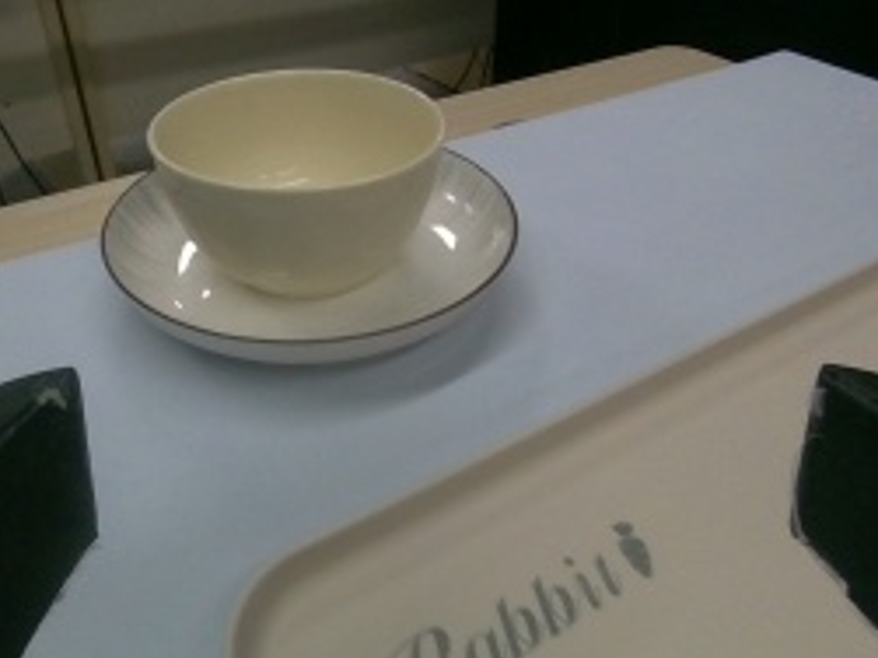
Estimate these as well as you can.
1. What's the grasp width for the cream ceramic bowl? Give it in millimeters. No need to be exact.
106 mm
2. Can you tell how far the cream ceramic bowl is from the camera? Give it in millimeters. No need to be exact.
367 mm
